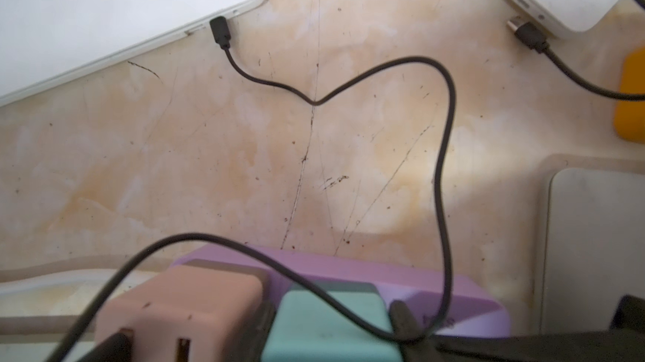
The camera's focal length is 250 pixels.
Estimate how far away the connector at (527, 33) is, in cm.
13.8
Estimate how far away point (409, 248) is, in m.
0.143
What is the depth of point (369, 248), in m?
0.144
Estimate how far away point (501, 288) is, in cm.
13.9
